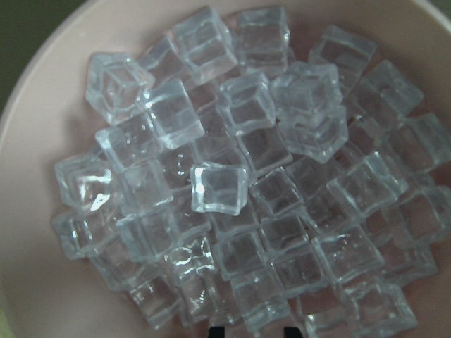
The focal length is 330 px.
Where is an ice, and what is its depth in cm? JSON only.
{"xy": [118, 80], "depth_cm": 14.3}
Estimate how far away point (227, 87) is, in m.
0.154
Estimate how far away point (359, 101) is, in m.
0.144
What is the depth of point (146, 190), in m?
0.158
